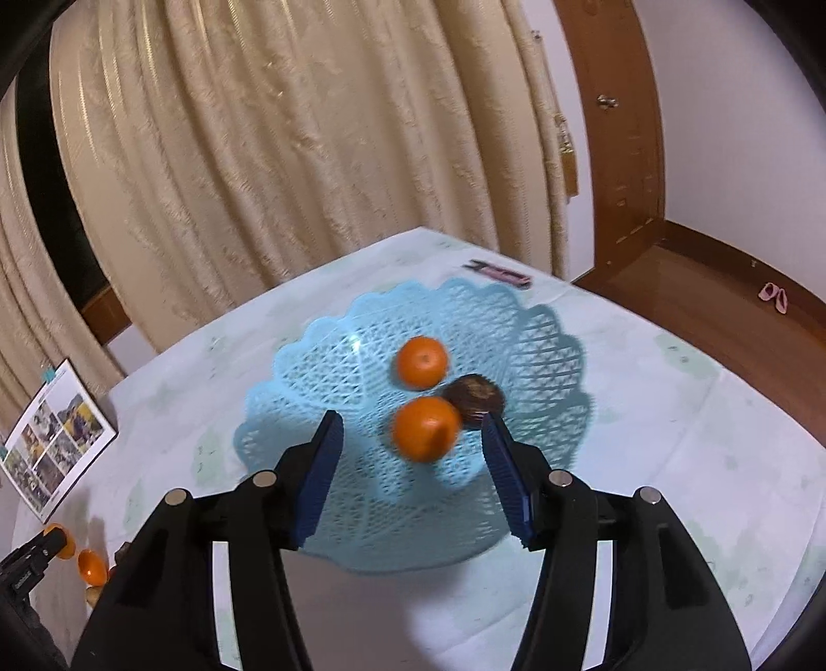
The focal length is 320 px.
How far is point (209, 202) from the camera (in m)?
0.54
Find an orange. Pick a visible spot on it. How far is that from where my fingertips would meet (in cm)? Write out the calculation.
Where the fingertips would meet: pixel (412, 426), depth: about 12.9 cm
Orange: pixel (426, 425), depth: about 16.7 cm
Forward = object depth - fingertip depth = 16.7 - 12.9 = 3.8 cm
Right of the fingertips: about 0.8 cm
Down from the fingertips: about 1.0 cm
Total distance = sqrt(forward^2 + right^2 + down^2) = sqrt(3.8^2 + 0.8^2 + 1.0^2) = 4.0 cm
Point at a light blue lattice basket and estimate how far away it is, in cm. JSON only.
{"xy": [394, 513], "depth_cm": 16.1}
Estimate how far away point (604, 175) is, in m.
1.11
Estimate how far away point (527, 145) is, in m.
0.69
